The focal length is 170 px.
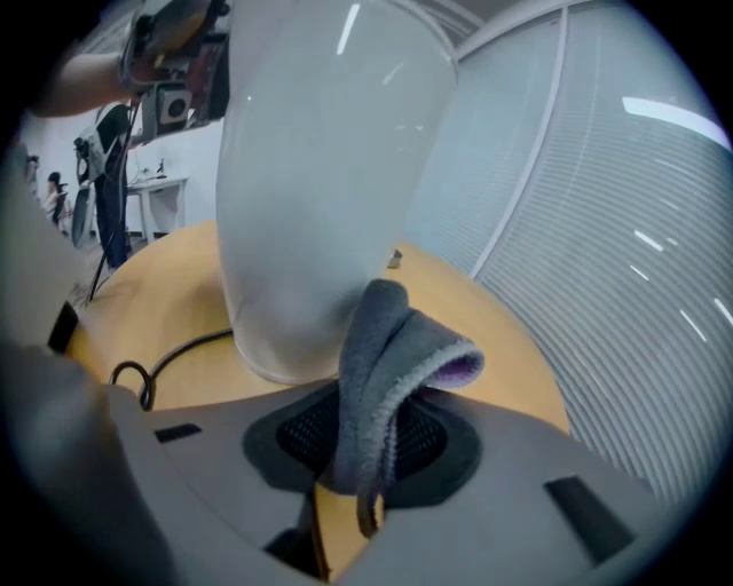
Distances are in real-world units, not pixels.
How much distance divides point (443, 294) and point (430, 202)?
922mm

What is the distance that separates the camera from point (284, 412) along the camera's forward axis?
0.060 m

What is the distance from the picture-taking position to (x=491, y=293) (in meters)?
0.578

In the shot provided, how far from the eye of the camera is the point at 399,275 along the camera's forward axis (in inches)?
16.93

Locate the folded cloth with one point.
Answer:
(383, 354)

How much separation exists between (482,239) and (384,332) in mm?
775

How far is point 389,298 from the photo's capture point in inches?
3.54

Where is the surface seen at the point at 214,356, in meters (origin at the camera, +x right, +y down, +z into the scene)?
(-0.161, 0.069, 0.140)

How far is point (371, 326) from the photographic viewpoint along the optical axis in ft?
0.279

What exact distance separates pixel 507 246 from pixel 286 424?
0.768 meters

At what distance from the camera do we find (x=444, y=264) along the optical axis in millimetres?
643

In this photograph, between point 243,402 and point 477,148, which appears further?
point 477,148

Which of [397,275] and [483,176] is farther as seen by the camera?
[483,176]

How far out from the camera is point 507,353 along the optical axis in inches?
12.25

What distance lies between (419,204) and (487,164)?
24.44 inches

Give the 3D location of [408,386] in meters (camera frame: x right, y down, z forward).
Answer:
(0.016, 0.038, 0.063)

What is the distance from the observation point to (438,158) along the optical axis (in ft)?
3.311

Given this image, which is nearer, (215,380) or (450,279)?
(215,380)
